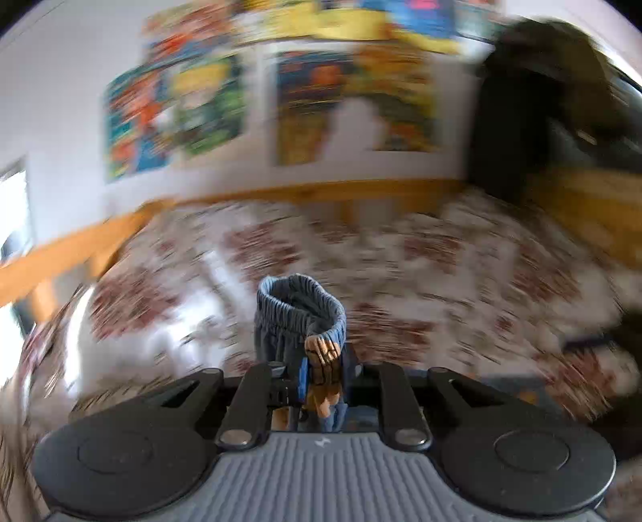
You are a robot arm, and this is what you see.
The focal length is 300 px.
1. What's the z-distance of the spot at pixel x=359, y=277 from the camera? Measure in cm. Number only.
52.9
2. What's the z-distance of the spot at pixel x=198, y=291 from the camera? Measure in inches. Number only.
17.2
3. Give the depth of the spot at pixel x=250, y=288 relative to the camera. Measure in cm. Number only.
51.2
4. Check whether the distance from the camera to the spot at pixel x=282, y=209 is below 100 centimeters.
yes
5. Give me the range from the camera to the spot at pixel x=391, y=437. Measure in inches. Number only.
2.3
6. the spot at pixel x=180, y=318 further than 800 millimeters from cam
no
